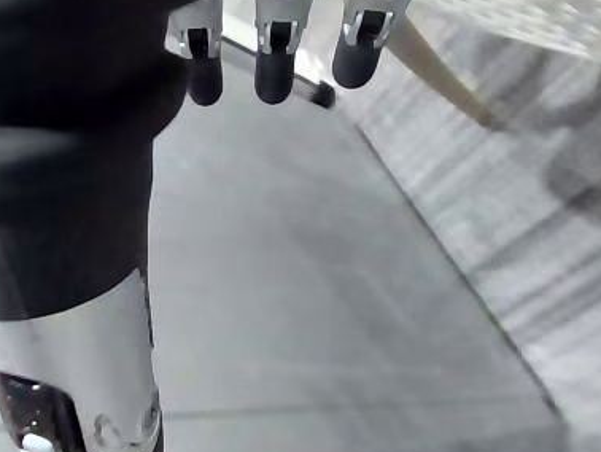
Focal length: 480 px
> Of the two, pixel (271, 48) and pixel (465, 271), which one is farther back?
pixel (465, 271)
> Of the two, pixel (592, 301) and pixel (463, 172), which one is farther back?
pixel (463, 172)
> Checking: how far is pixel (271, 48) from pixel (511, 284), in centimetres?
60.1
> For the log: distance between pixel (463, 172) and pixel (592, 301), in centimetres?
23.8
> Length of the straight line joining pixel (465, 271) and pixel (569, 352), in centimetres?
15.8
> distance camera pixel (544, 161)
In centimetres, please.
68.1
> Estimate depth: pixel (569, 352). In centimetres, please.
62.1
